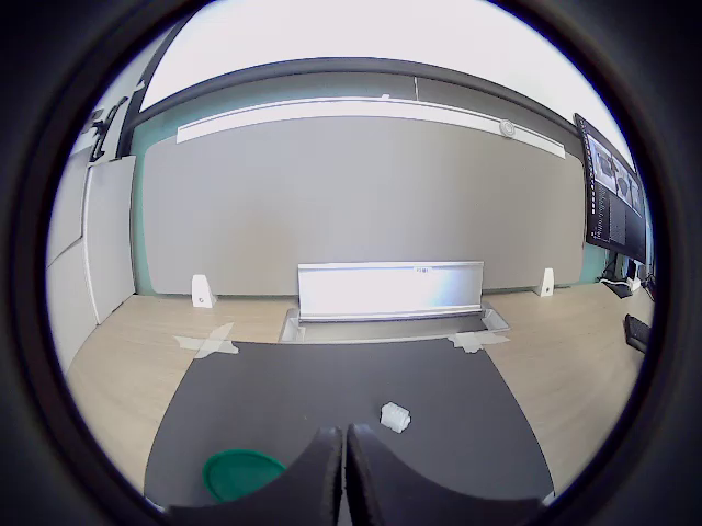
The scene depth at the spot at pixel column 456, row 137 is 42.0 cm.
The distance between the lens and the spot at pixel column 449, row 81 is 36.9 cm.
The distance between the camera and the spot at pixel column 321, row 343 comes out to 40.3 cm.
